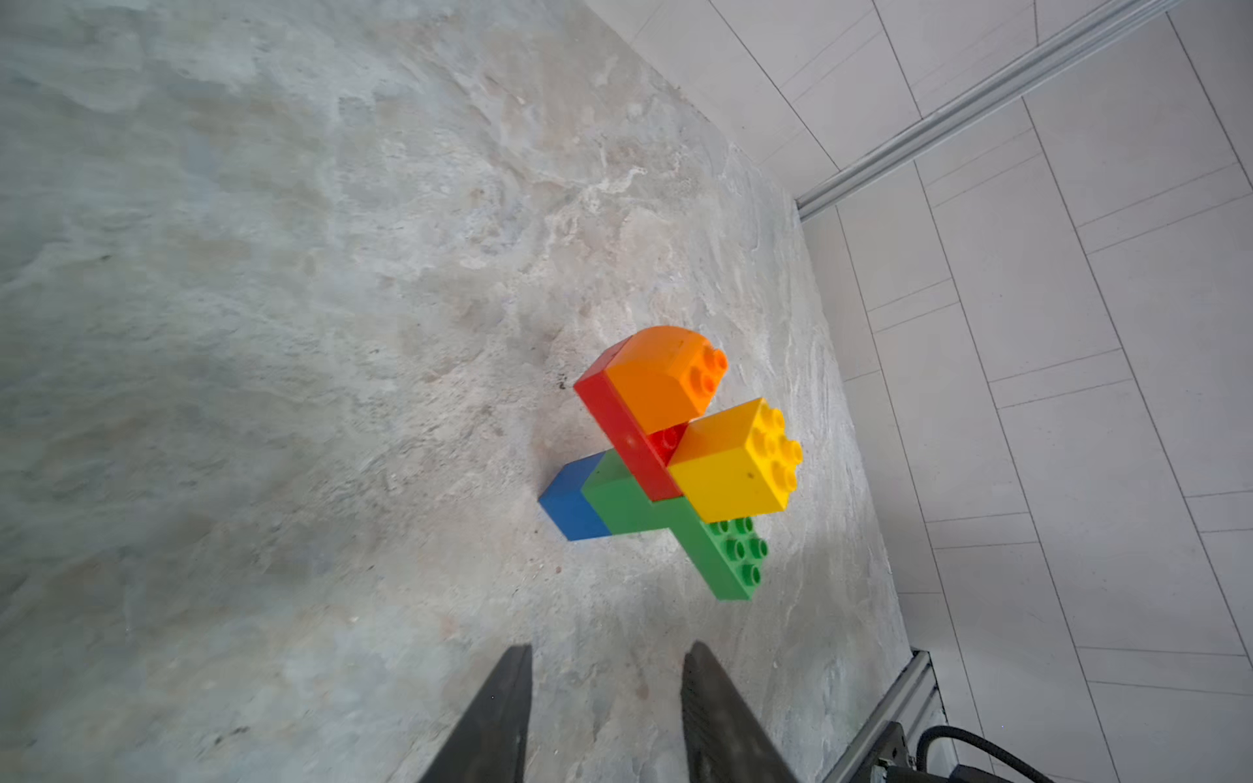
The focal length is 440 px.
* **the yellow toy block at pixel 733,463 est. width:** 5.2 cm
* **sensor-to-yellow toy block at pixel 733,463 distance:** 16.8 cm
